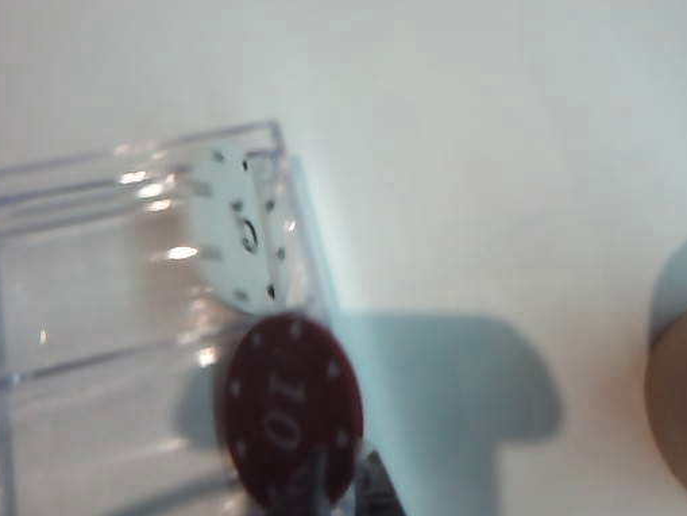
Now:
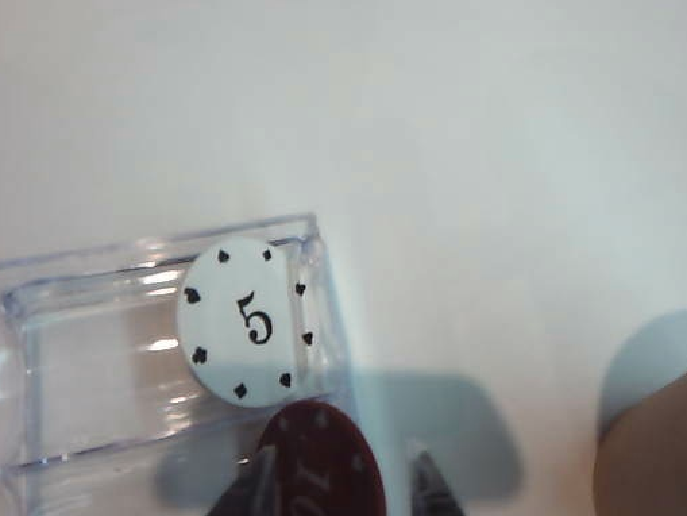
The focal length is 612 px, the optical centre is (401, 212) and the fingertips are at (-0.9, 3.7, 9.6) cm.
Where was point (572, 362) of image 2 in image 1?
[613, 278]
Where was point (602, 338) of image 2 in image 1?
[646, 251]
